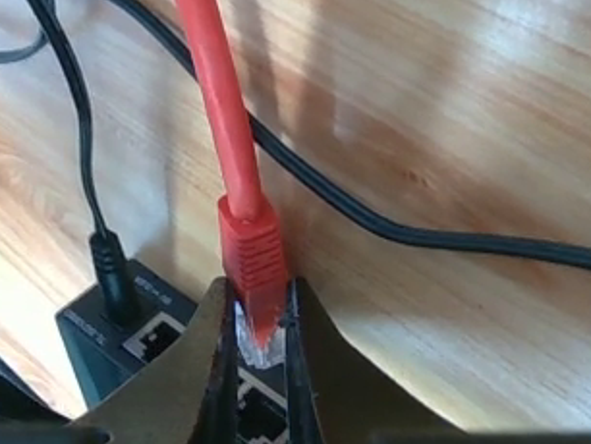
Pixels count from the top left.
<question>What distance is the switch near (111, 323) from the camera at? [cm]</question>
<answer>17.8 centimeters.</answer>
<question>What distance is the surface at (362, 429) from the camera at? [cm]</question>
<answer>8.0 centimeters.</answer>
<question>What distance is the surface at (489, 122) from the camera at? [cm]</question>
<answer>9.5 centimeters.</answer>
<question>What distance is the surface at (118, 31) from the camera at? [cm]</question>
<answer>13.9 centimeters.</answer>
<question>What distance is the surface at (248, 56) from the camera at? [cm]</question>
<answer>11.9 centimeters.</answer>
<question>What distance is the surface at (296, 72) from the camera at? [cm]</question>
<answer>11.4 centimeters.</answer>
